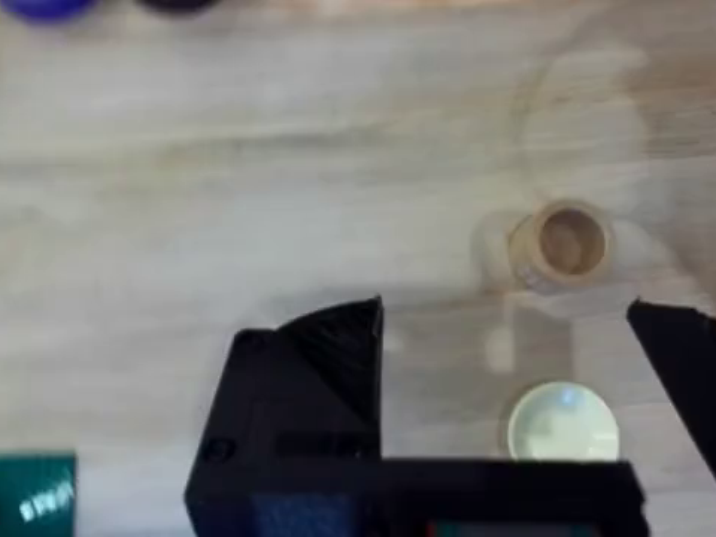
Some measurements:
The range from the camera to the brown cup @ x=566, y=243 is 39 cm.
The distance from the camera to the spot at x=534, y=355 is 40 cm.
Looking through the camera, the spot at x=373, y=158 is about 42 cm away.
